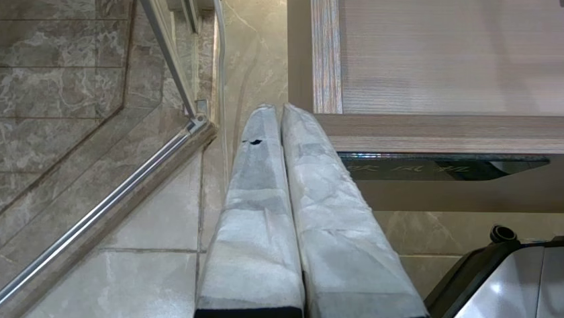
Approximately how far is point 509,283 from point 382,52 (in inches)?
8.08

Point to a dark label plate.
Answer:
(434,168)

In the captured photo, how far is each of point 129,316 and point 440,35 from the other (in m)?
0.441

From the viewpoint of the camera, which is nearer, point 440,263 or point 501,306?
point 501,306

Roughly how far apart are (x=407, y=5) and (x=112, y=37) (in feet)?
1.249

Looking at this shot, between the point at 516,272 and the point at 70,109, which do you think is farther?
the point at 70,109

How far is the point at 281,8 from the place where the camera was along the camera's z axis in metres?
0.608

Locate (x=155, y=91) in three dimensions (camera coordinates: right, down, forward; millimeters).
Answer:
(-166, -88, 549)

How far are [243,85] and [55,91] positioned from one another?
0.800 feet

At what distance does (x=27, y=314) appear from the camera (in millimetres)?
490

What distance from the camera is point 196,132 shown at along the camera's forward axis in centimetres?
52.9

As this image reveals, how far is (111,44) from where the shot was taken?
1.822 ft

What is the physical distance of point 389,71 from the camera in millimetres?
362

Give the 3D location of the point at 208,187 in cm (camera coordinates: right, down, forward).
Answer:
(-9.5, 3.5, 54.6)

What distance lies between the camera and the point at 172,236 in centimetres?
52.7

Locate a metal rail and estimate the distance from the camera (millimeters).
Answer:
[78,228], 487 millimeters

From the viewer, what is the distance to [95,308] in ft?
1.644

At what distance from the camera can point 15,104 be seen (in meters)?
0.523

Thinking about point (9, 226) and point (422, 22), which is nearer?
point (422, 22)
